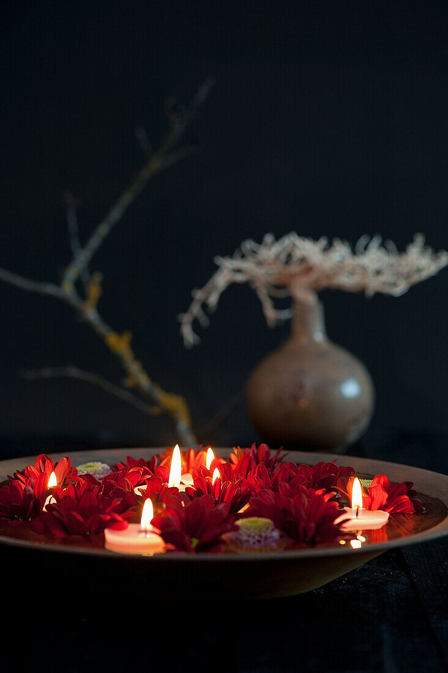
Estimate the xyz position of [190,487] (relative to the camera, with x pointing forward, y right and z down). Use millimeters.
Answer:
(484, -25, 111)

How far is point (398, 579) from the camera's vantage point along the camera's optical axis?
49 centimetres

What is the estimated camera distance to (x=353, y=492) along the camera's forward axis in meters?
0.46

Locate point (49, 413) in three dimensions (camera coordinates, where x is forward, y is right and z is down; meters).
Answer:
(1.71, -0.45, 0.20)

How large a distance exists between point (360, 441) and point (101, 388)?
0.75 m

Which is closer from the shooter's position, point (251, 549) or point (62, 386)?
point (251, 549)

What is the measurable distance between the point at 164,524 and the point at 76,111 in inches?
58.7

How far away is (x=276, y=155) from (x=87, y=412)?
2.70ft

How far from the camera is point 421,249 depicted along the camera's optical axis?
1648mm

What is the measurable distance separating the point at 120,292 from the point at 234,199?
1.22 feet

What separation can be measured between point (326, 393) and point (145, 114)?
0.97 metres

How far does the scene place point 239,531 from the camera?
0.39m

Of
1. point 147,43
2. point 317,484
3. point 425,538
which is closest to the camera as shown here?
point 425,538

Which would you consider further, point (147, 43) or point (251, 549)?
point (147, 43)

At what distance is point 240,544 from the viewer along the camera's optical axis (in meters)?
0.39

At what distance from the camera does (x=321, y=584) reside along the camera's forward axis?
42cm

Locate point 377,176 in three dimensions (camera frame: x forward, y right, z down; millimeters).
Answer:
(1666, 389, -406)

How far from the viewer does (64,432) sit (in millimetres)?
1681

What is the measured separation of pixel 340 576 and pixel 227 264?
0.72 metres

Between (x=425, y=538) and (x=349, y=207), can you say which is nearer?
(x=425, y=538)

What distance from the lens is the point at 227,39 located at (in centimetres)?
165

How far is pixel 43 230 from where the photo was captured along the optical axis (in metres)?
1.68

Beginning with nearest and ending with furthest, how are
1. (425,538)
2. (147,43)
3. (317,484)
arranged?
(425,538) → (317,484) → (147,43)
